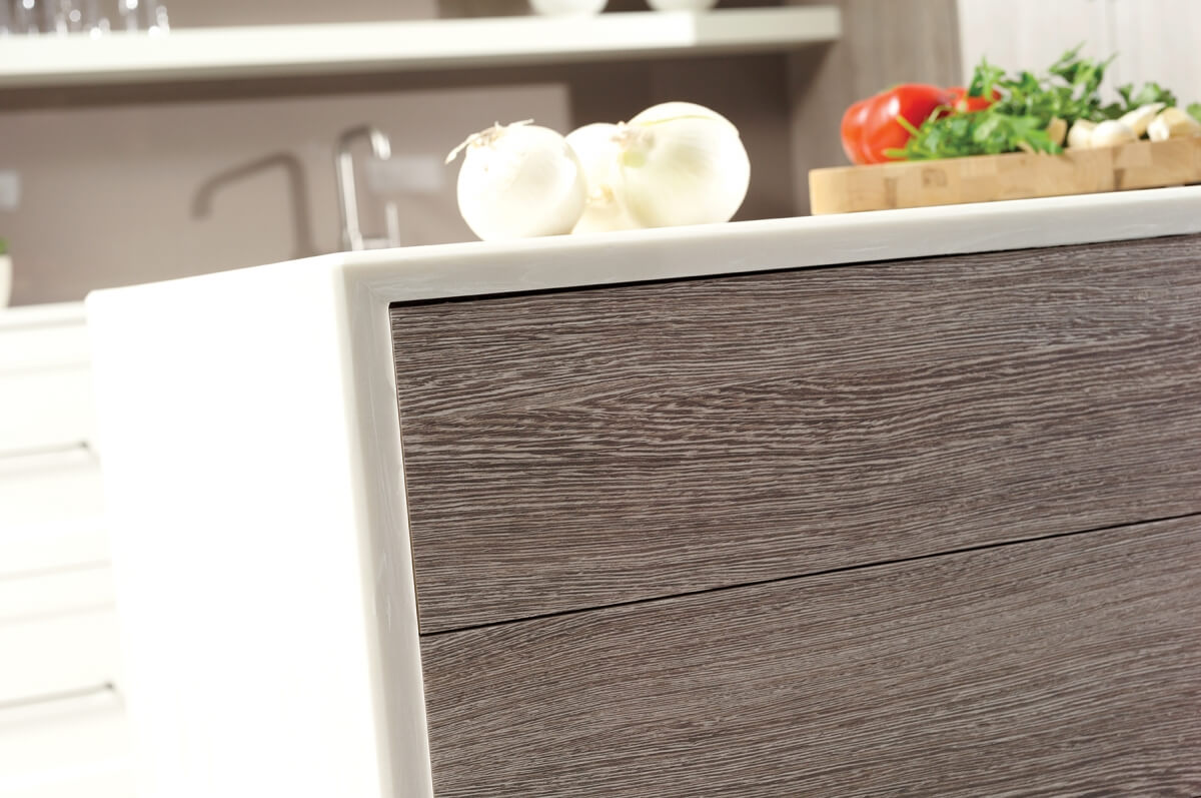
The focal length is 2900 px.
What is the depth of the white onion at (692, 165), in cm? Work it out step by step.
Endpoints: (619, 165), (750, 165)
Actual size ~ 8.7 cm
Size in pixels = 750 - 619 = 131 px
Depth = focal length * actual size / size in pixels = 2900 * 8.7 / 131 = 192.6 cm
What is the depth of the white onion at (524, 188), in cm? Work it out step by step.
Endpoints: (456, 182), (585, 183)
Actual size ~ 8.4 cm
Size in pixels = sqrt((585 - 456)**2 + (183 - 182)**2) = 129 px
Depth = focal length * actual size / size in pixels = 2900 * 8.4 / 129 = 188.8 cm
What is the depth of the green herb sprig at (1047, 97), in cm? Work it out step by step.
Endpoints: (885, 150), (1175, 106)
Actual size ~ 21.3 cm
Size in pixels = sqrt((1175 - 885)**2 + (150 - 106)**2) = 293 px
Depth = focal length * actual size / size in pixels = 2900 * 21.3 / 293 = 210.8 cm
